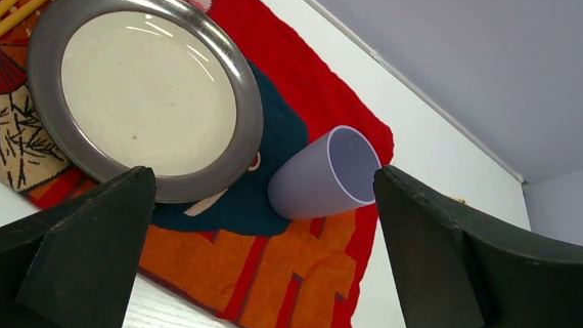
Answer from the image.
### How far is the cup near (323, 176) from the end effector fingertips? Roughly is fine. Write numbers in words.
two hundred fourteen millimetres

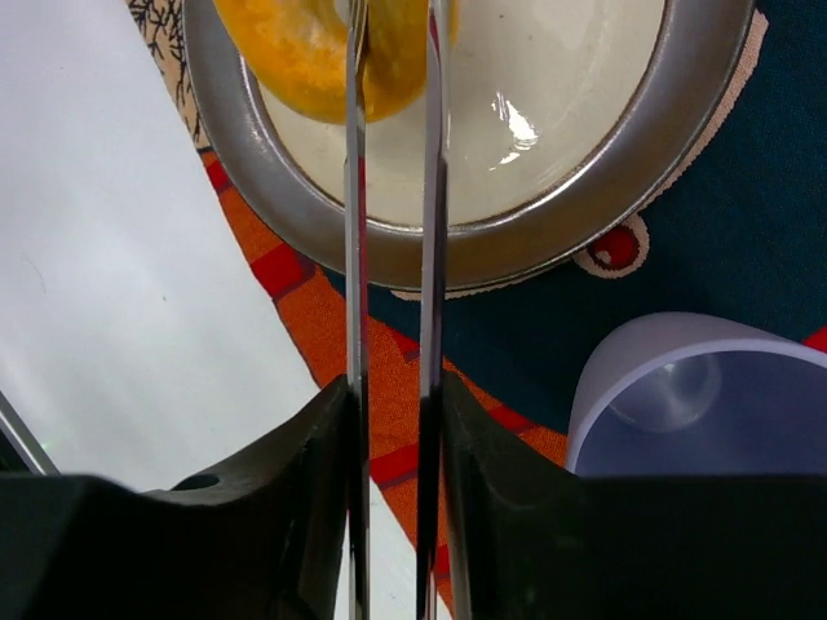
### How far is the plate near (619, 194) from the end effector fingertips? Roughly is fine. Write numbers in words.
one hundred nine millimetres

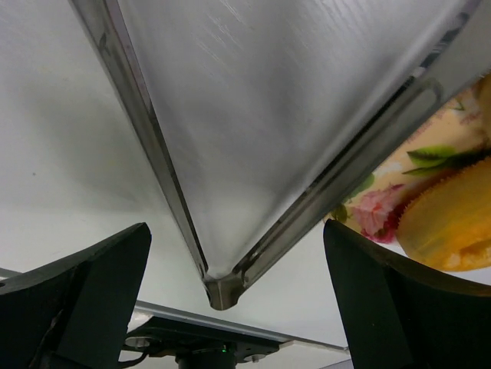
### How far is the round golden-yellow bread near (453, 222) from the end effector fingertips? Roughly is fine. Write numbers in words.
one hundred millimetres

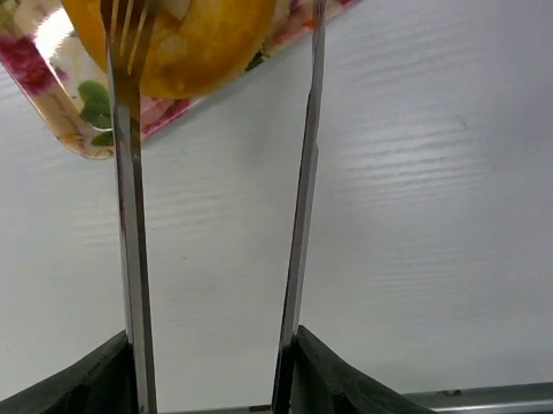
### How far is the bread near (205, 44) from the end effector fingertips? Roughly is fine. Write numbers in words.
one hundred one millimetres

